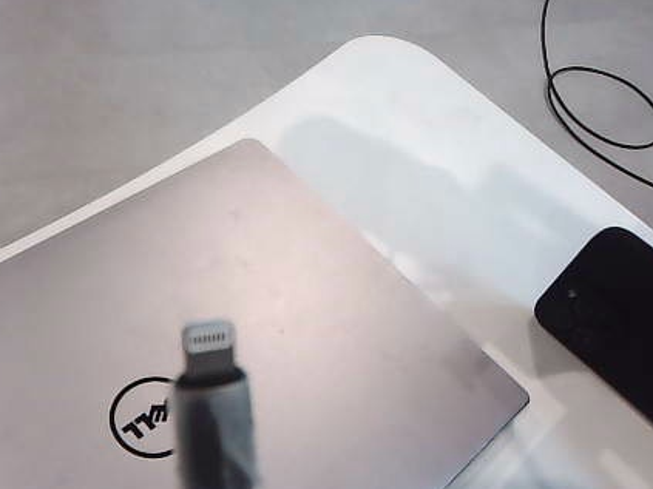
**depth of the surface at (110, 249)
a. 36.5 cm
b. 152.4 cm
c. 17.9 cm
d. 74.6 cm**
a. 36.5 cm

**Any idea how far the surface at (70, 16) is from the surface at (470, 266)?
a. 79.9 cm
b. 237.0 cm
c. 46.4 cm
d. 137.6 cm**
d. 137.6 cm

**From where this photo was taken, how far away is the surface at (537, 85)?
a. 315.2 cm
b. 177.6 cm**
b. 177.6 cm

